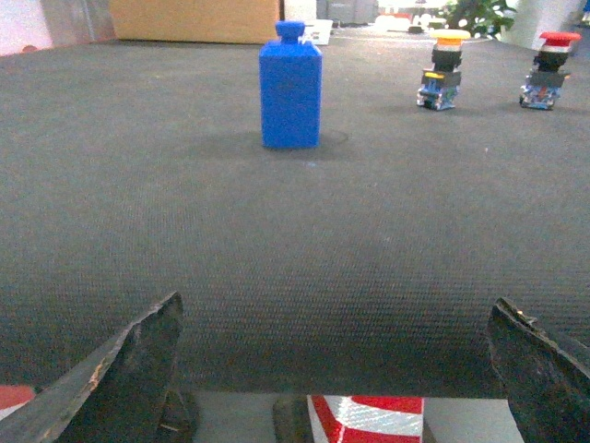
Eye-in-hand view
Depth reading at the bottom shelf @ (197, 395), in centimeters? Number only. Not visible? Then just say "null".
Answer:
null
is the surface at (450, 191) behind the surface at (373, 281) depth-wise
(yes/no)
Answer:
yes
Guess how far the table @ (277, 240) is from the lens. Use centimeters. Number only. Not visible? Then just say "null".
Answer:
19.7
